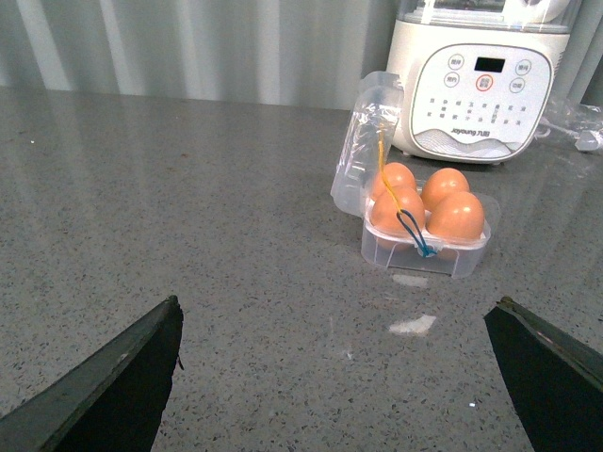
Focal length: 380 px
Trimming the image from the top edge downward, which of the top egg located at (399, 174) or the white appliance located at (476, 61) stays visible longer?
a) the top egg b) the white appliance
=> a
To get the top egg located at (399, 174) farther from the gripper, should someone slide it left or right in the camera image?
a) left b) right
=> b
